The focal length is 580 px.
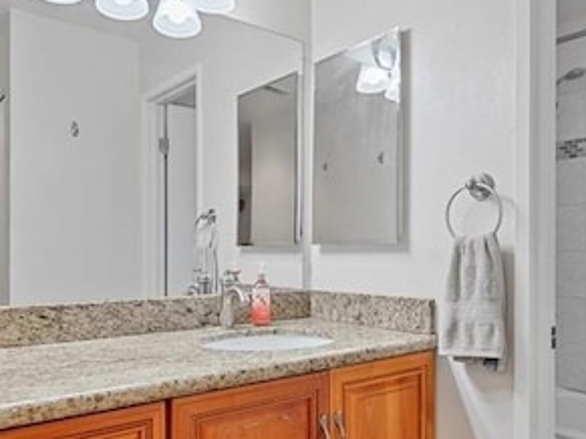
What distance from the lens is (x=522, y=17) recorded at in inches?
58.4

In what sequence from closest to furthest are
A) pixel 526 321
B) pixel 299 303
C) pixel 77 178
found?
pixel 526 321
pixel 77 178
pixel 299 303

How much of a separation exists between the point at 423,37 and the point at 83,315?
49.7 inches

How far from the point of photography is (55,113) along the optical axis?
1649mm

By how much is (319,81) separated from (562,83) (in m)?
1.50

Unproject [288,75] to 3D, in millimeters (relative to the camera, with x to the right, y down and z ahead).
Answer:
(-16, -506, 2129)

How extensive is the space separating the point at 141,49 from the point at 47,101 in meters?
0.35

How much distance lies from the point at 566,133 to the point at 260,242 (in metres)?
1.77

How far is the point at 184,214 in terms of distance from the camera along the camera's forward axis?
1894 millimetres

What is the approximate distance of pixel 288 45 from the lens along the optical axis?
2.13 meters

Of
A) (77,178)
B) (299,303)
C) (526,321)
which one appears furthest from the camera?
(299,303)

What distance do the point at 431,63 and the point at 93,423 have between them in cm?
133

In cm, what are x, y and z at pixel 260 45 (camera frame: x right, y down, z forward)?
(-11, -59, 207)

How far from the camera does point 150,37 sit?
1827 mm

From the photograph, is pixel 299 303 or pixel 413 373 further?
pixel 299 303

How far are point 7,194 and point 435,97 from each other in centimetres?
121

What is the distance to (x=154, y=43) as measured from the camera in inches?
72.5

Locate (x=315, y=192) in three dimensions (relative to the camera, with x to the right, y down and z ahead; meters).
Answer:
(0.08, -0.09, 2.08)

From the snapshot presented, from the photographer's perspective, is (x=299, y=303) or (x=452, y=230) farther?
(x=299, y=303)

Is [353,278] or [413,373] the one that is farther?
[353,278]

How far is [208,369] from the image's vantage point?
1.15 meters

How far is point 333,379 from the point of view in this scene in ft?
4.36

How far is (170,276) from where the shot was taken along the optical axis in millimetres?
1827
